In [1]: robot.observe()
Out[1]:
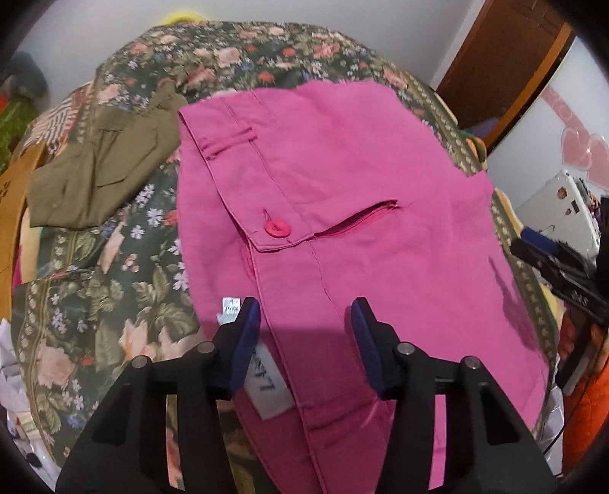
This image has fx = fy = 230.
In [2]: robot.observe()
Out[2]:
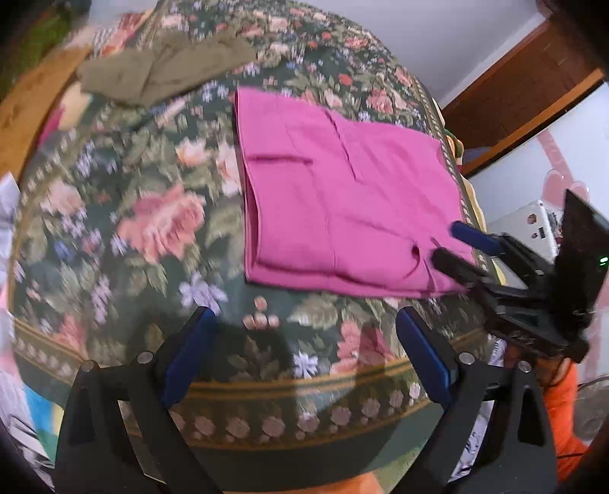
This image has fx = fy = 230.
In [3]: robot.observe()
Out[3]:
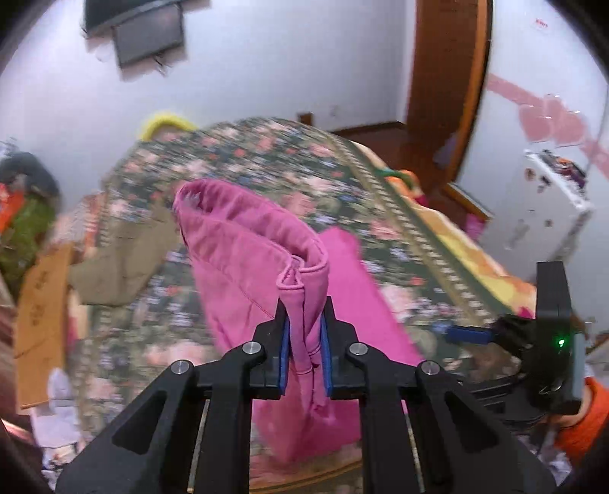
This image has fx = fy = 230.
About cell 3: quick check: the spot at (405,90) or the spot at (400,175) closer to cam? The spot at (400,175).
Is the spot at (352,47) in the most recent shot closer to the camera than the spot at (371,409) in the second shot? No.
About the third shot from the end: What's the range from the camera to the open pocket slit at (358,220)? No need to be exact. 18 cm.
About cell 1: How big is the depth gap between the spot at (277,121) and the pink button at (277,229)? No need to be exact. 5 cm.
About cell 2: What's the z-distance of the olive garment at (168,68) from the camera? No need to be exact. 26 cm.
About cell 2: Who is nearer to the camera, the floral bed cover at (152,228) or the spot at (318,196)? The floral bed cover at (152,228).
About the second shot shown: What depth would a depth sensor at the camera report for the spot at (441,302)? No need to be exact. 19 cm.
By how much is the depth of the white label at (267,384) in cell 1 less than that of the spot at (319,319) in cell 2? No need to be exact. 3 cm.
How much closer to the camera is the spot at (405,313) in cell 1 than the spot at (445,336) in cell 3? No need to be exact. 8 cm.
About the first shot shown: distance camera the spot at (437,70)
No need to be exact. 151 cm.
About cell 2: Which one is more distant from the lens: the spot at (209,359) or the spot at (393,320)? The spot at (393,320).
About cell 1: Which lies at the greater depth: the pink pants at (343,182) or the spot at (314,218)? The pink pants at (343,182).
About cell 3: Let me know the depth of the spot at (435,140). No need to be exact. 180 cm.
